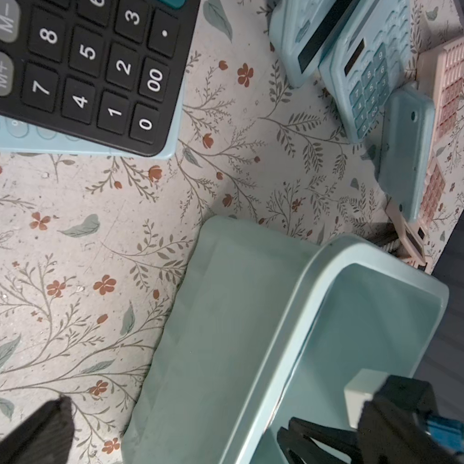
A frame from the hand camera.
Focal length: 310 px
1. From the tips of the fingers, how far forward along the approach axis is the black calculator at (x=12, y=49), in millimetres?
96 millimetres
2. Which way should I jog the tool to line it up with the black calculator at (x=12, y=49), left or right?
left
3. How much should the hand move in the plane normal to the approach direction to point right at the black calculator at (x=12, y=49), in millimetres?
left 89 millimetres, then up 98 millimetres
